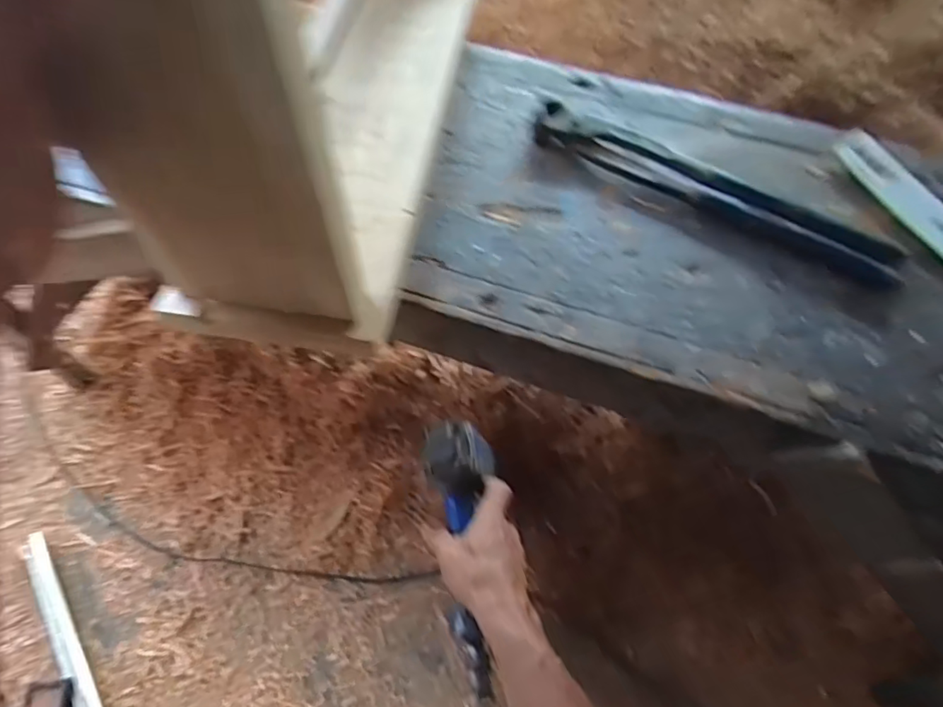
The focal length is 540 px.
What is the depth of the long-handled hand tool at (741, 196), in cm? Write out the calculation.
Opposite edges: (535, 118), (898, 270)
True size parallel to the image plane ≈ 25.7 cm
Size in pixels = sqrt((898 - 535)^2 + (270 - 118)^2) = 394 px
Depth = focal length * true size / size in pixels = 540 * 25.7 / 394 = 35.2 cm
